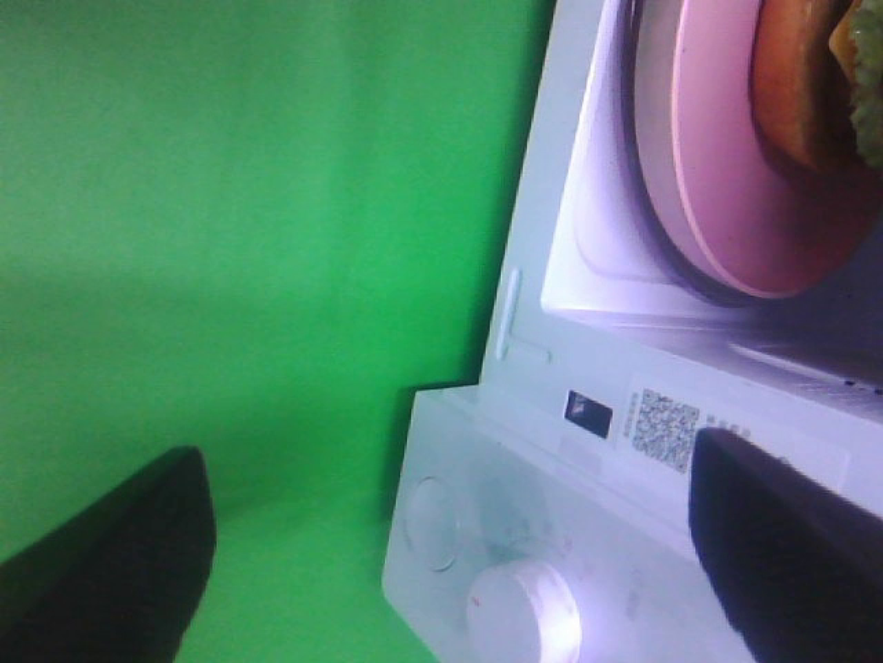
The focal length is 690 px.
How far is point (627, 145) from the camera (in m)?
0.278
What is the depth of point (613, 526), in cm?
20.3
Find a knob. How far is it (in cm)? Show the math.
Position in the image: (523, 608)
Opposite edges: (467, 611), (578, 611)
Size in pixels = 578 − 467 = 111 px
True size ≈ 3.6 cm
Distance from the camera = focal length × true size / size in pixels = 690 × 3.6 / 111 = 22.4 cm
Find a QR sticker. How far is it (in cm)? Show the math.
Position in the image: (669, 430)
Opposite edges: (650, 456), (673, 400)
Size in pixels = √((673 − 650)² + (456 − 400)²) = 61 px
True size ≈ 1.7 cm
Distance from the camera = focal length × true size / size in pixels = 690 × 1.7 / 61 = 19.2 cm
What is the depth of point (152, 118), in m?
0.216
